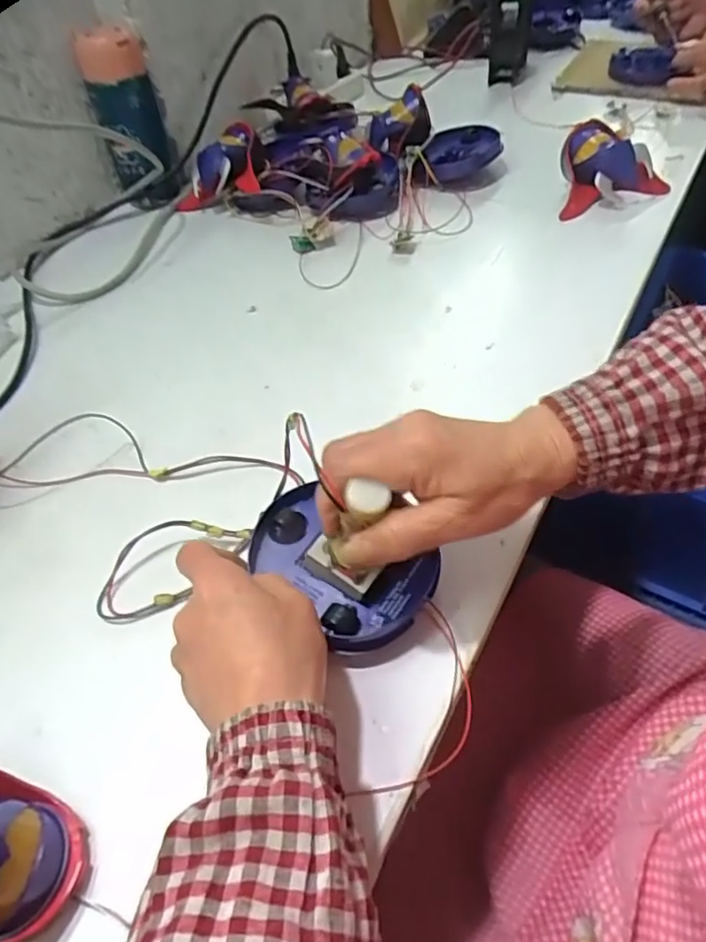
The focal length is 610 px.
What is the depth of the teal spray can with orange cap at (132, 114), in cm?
68.4
